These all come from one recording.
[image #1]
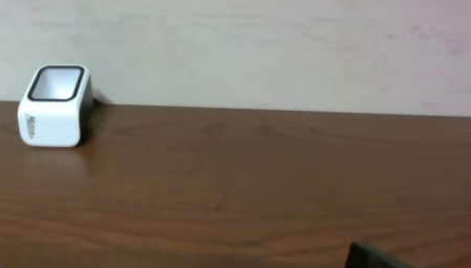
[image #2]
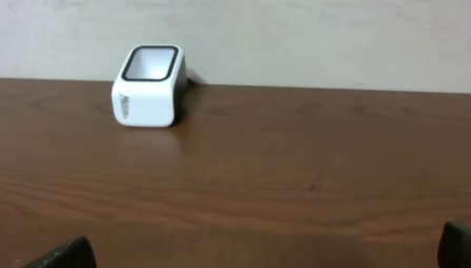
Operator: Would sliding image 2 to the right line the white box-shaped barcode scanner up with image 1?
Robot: No
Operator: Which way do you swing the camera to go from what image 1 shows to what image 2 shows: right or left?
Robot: Left
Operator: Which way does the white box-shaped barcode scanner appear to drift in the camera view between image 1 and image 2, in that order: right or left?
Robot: Right
